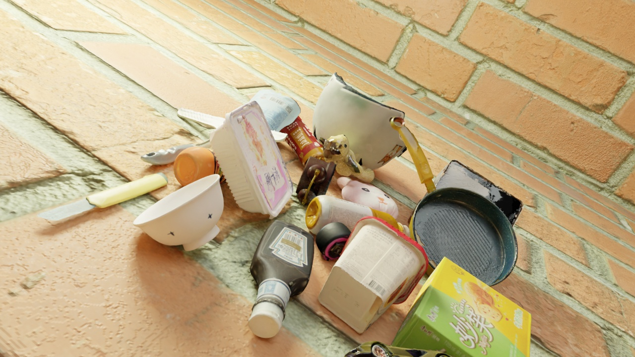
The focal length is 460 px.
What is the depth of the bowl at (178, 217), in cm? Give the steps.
Edge pixels: (133, 225), (219, 176)
Physical size ≈ 12.4 cm
Apparent size = √((219 - 133)² + (225 - 176)²) = 99 px
Depth = focal length × physical size / apparent size = 460 × 12.4 / 99 = 57.6 cm
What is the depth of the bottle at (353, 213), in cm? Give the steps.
Edge pixels: (306, 225), (407, 226)
Physical size ≈ 17.2 cm
Apparent size = √((407 - 306)² + (226 - 225)²) = 101 px
Depth = focal length × physical size / apparent size = 460 × 17.2 / 101 = 78.3 cm
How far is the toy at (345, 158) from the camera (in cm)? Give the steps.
Edge pixels: (330, 136), (368, 182)
Physical size ≈ 12.0 cm
Apparent size = √((368 - 330)² + (182 - 136)²) = 60 px
Depth = focal length × physical size / apparent size = 460 × 12.0 / 60 = 92.0 cm
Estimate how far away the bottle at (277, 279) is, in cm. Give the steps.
Edge pixels: (298, 226), (254, 335)
Physical size ≈ 15.1 cm
Apparent size = √((298 - 254)² + (335 - 226)²) = 118 px
Depth = focal length × physical size / apparent size = 460 × 15.1 / 118 = 58.9 cm
